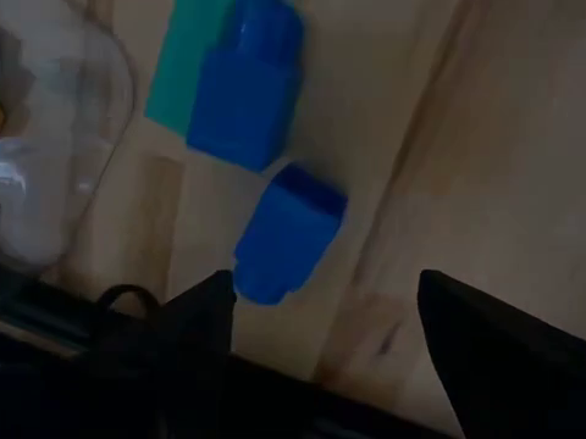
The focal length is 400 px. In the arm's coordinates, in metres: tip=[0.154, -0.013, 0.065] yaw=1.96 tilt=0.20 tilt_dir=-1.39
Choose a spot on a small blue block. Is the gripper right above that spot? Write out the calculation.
Small blue block: pixel (292, 227)
Where the gripper would land: (351, 214)
Gap right in the picture ≈ -0.022 m
Gap up in the picture ≈ 0.002 m
Picture right, in the arm's axes = (cos(yaw), sin(yaw)) = (cos(1.96), sin(1.96)) = (-0.379, 0.925)
Picture up, in the arm's axes = (-sin(yaw), cos(yaw)) = (-0.925, -0.379)
Move = gap right × picture right + gap up × picture up = -0.022 × (-0.379, 0.925) + 0.002 × (-0.925, -0.379) = (0.006, -0.021) m
Target = tip + move = (0.154, -0.013) + (0.006, -0.021) = (0.160, -0.034) m
Distance to move = √(0.006² + (-0.021)²) = 0.022 m
Lined up (within 0.02 m)? 0.022 ≥ 0.02, so no
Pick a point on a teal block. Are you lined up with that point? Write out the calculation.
Teal block: pixel (198, 18)
Where the gripper would land: (351, 214)
Gap right in the picture ≈ -0.059 m
Gap up in the picture ≈ 0.080 m
Picture right, in the arm's axes = (cos(yaw), sin(yaw)) = (cos(1.96), sin(1.96)) = (-0.379, 0.925)
Picture up, in the arm's axes = (-sin(yaw), cos(yaw)) = (-0.925, -0.379)
Move = gap right × picture right + gap up × picture up = -0.059 × (-0.379, 0.925) + 0.080 × (-0.925, -0.379) = (-0.052, -0.085) m
Target = tip + move = (0.154, -0.013) + (-0.052, -0.085) = (0.102, -0.098) m
Distance to move = √((-0.052)² + (-0.085)²) = 0.100 m
Lined up (within 0.02 m)? 0.100 ≥ 0.02, so no
